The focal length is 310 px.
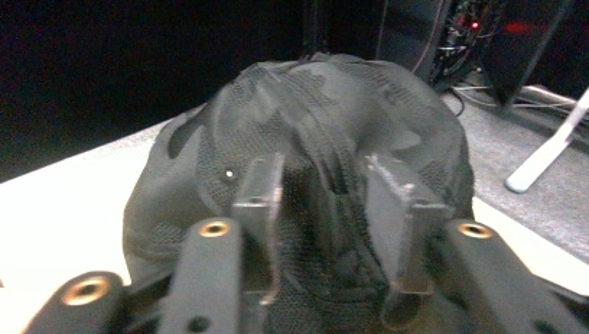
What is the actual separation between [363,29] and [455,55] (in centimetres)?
58.3

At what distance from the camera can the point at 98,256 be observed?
14.42 inches

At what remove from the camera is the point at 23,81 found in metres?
0.798

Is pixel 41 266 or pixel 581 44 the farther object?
pixel 581 44

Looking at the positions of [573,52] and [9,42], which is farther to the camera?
[573,52]

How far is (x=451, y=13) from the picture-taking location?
60.37 inches

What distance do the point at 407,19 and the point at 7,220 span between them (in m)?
1.409

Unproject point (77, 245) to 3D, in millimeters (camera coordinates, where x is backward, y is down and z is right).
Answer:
(-378, 95, -264)

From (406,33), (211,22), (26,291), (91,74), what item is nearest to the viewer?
(26,291)

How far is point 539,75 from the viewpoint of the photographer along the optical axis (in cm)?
168.3

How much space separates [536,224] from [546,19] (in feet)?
2.569

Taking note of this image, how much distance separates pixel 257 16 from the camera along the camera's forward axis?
1.186 m

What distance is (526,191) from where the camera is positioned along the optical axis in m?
1.231

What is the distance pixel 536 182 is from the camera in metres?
1.266

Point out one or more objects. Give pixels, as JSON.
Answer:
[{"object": "cap", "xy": [313, 101]}]

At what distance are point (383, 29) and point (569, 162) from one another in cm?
99.2

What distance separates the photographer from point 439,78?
1.641 metres

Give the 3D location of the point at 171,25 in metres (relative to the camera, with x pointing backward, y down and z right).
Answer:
(-0.986, -0.448, -0.390)
